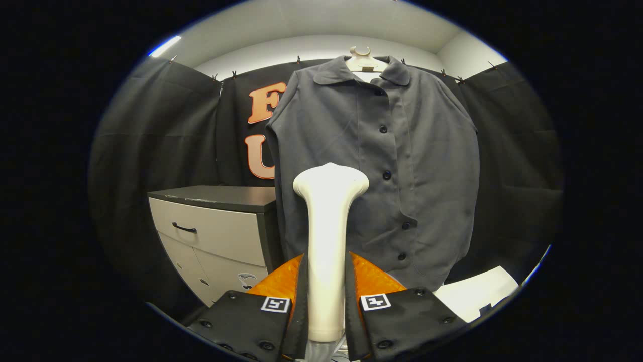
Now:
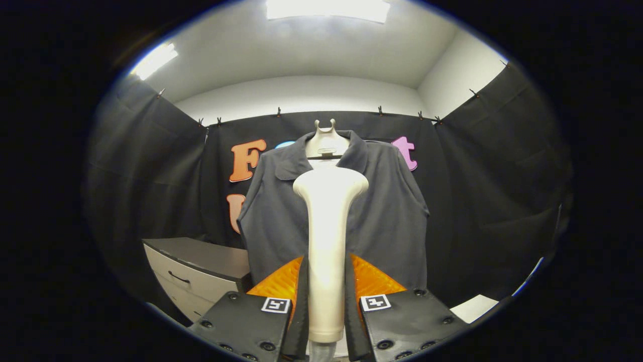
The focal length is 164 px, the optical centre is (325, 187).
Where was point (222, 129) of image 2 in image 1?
[238, 81]
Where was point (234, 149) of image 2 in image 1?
[252, 93]
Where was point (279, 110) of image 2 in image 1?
[299, 58]
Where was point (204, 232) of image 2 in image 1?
[219, 182]
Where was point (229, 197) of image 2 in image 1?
[247, 139]
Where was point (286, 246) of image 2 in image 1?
[329, 149]
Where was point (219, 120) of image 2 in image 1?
[234, 73]
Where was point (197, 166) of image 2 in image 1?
[212, 116]
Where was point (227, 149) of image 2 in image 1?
[245, 96]
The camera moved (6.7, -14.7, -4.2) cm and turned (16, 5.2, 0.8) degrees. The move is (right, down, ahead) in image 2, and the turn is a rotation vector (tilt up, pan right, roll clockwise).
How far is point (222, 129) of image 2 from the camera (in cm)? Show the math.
Same point in image 1: (238, 81)
Lens distortion: too large to triangulate
Depth by eye ~ 114.0 cm
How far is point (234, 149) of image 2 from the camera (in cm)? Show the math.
Same point in image 1: (252, 93)
Lens distortion: too large to triangulate
Depth by eye ~ 107.8 cm
